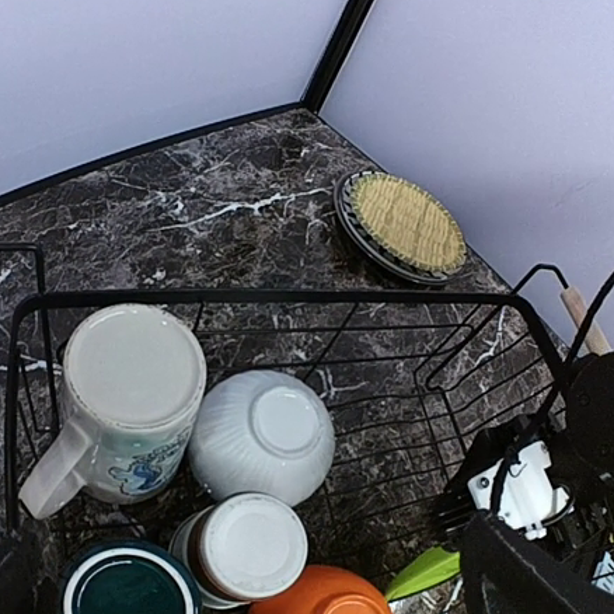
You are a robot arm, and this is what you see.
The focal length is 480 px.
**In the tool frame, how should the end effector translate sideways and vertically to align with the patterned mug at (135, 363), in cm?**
Move the gripper 6.1 centimetres left and 4.2 centimetres down.

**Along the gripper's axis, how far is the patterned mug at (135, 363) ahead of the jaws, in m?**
It's 0.142 metres.

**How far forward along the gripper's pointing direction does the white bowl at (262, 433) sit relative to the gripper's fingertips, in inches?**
7.5 inches ahead.

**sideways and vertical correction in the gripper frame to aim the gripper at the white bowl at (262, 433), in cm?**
The sideways and vertical offset from the gripper's axis to the white bowl at (262, 433) is 0.6 centimetres right and 12.9 centimetres down.

